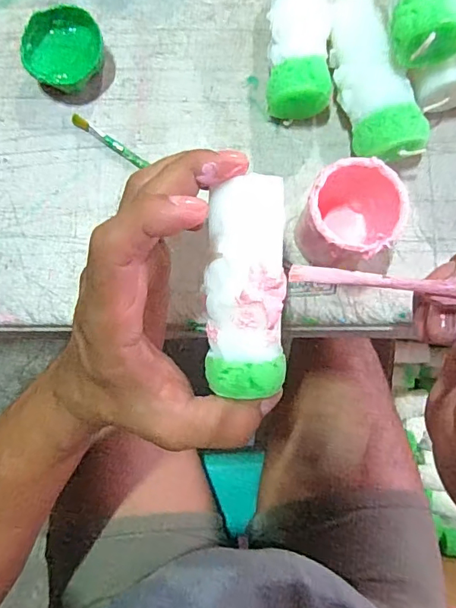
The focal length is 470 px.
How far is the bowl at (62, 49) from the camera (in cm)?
32.1
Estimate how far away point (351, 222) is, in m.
0.248
